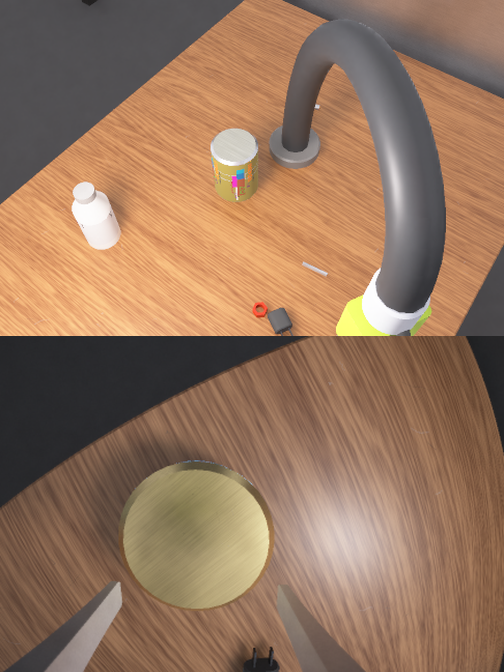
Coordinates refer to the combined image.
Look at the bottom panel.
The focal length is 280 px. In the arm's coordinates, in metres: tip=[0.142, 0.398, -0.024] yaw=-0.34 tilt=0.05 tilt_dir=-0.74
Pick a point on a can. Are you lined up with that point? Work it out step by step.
Can: pixel (196, 535)
Spot straight below the gripper: (198, 568)
Gap right in the image ≈ -0.001 m
Gap up in the image ≈ 0.019 m
Image right, in the arm's axes = (cos(yaw), sin(yaw)) = (cos(-0.34), sin(-0.34)) = (0.943, -0.333)
Image up, in the arm's axes = (-sin(yaw), cos(yaw)) = (0.333, 0.943)
Move = gap right × image right + gap up × image up = -0.001 × (0.943, -0.333) + 0.019 × (0.333, 0.943) = (0.005, 0.018) m
Target = tip + move = (0.142, 0.398) + (0.005, 0.018) = (0.147, 0.416) m
Length of the move = √(0.005² + 0.018²) = 0.019 m
Lined up (within 0.02 m)? 0.019 < 0.02, so yes
